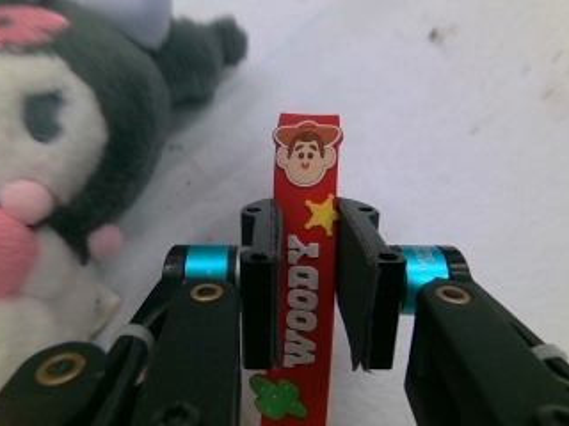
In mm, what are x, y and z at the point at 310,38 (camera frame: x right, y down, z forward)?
(10, -69, 153)

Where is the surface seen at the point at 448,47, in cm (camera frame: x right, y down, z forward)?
(6.7, -6.8, 15.9)

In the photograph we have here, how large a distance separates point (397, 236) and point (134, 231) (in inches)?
3.48

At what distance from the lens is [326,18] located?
0.514 feet

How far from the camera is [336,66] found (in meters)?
0.15

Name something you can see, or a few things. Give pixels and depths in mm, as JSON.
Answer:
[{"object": "plush toy", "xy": [6, 178], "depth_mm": 79}, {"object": "red Woody strap", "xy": [304, 267], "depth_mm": 90}]

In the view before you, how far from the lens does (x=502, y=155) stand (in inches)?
5.79

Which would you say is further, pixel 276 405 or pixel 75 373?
pixel 276 405

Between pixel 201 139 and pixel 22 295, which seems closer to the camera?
pixel 22 295

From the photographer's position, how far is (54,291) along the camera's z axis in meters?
0.09

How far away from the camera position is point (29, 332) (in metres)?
0.08

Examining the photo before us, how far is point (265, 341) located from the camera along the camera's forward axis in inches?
3.01

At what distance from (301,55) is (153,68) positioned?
68 mm

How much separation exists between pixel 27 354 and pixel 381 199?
0.11 metres

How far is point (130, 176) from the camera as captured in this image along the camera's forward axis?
0.10 meters

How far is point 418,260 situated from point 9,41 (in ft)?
0.33

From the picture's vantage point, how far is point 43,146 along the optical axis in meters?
0.08

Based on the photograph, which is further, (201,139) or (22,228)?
(201,139)
